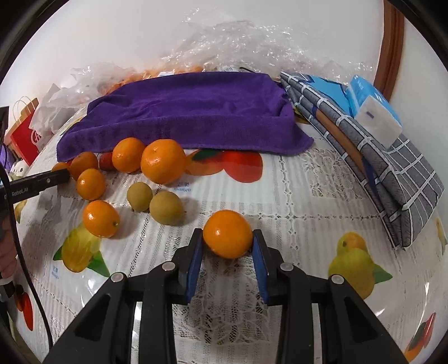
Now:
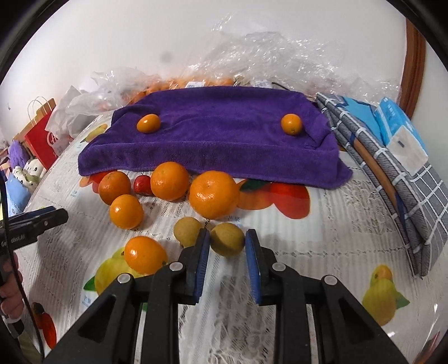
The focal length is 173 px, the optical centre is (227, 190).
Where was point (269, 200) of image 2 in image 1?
[219, 167]
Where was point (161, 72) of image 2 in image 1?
[136, 65]
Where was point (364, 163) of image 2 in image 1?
[327, 132]
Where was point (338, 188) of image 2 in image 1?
[297, 155]
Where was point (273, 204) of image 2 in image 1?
[223, 170]
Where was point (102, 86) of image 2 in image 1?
[80, 81]
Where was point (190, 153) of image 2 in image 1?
[147, 128]
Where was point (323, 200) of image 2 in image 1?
[277, 165]
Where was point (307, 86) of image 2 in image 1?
[275, 69]
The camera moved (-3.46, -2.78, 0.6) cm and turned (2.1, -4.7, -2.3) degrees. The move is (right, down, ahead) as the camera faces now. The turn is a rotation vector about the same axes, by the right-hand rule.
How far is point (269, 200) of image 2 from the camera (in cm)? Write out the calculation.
Match in image 1: (219, 167)
Lens distortion: small
Corrected for the turn = (219, 167) rotated by (-2.1, 4.7, 2.3) degrees = (234, 173)
Parallax in x = 234 - 269 = -35 px
Pixels from centre = 234 - 227 = 7 px
Depth = (focal length * move right - pixels from centre * move ahead) / parallax = (173 * (-3.46) - 7 * 0.6) / (-35) = (-598.58 - 4.2) / (-35) = -602.78 / (-35) = 17.2 cm
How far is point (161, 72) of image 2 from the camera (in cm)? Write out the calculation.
Match in image 1: (136, 65)
Lens distortion: too large to triangulate
Depth by eye: about 40.7 cm
